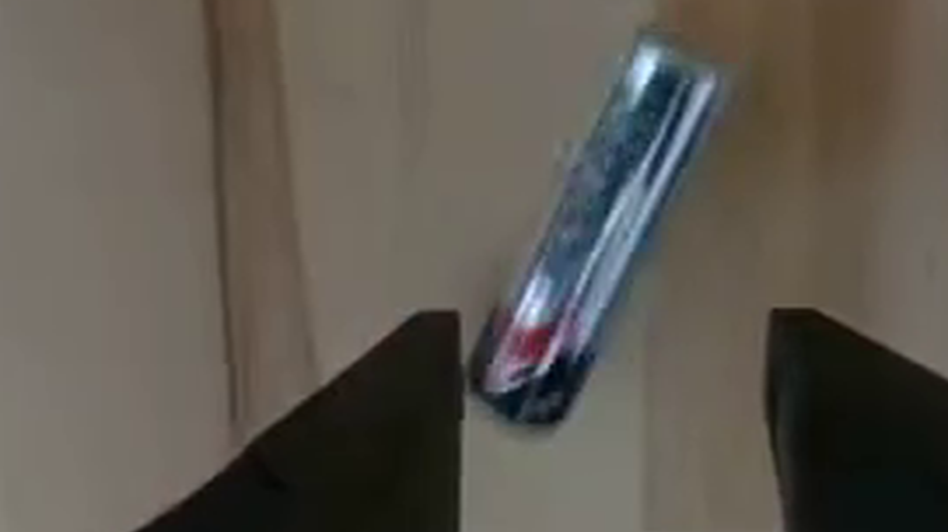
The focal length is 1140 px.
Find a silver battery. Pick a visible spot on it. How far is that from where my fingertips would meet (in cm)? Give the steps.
Where the fingertips would meet: pixel (605, 362), depth ≈ 11.0 cm
Silver battery: pixel (592, 229), depth ≈ 13.3 cm
Ahead = object depth - fingertip depth = 13.3 - 11.0 = 2.3 cm
Right of the fingertips ≈ 0.1 cm
Down from the fingertips ≈ -1.1 cm
Total distance = √(ahead² + right² + down²) = √(2.3² + 0.1² + (-1.1)²) = 2.6 cm
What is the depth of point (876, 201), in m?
0.132
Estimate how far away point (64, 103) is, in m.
0.140
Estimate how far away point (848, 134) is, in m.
0.129
